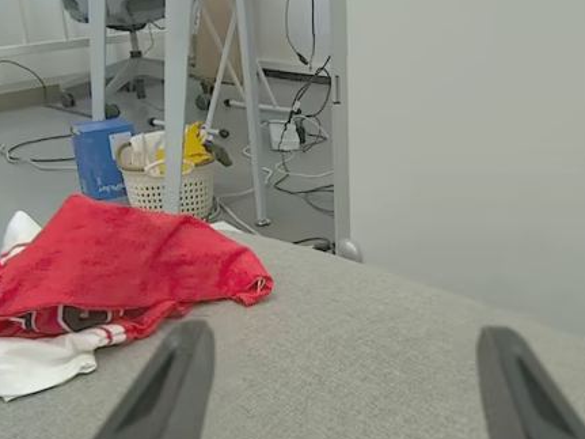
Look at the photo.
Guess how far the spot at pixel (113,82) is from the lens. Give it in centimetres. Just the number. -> 271.1
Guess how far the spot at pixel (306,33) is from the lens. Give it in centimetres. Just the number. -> 302.5
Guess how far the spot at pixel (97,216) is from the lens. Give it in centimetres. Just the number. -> 40.7
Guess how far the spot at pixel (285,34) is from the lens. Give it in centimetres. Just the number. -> 311.0
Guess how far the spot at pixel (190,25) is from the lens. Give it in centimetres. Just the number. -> 124.5
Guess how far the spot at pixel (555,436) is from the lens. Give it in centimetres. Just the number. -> 7.8
